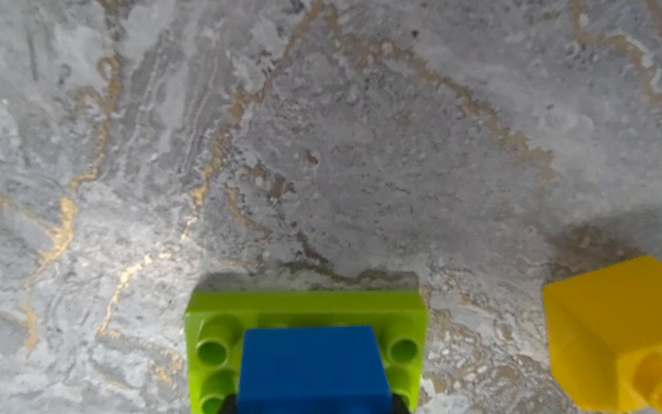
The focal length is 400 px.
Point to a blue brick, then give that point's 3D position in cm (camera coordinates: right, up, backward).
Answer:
(311,372), at (-0.4, -3.3, -8.7)

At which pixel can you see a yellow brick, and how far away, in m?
[630, 336], 0.097 m

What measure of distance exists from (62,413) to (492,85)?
14.8cm

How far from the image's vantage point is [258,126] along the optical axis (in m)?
0.097

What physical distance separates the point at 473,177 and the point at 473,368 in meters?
0.058

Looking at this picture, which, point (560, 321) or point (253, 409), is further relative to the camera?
point (560, 321)

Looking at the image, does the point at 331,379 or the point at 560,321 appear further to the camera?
the point at 560,321

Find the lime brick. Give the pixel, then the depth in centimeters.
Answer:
(299, 306), 10.5 centimeters

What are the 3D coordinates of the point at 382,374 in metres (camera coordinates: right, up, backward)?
(0.011, -0.033, -0.087)

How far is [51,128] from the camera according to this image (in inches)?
3.61

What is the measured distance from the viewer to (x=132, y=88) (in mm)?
91

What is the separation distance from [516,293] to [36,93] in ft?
0.440

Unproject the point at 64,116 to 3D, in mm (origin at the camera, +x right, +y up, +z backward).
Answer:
(-63, 20, -91)

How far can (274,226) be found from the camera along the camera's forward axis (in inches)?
4.16

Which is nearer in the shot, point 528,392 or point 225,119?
point 225,119

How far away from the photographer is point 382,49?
9.4 centimetres

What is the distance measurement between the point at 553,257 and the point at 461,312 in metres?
0.030

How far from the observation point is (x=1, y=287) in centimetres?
10.3

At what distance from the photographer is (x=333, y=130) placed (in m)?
0.099

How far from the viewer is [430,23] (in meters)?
0.093
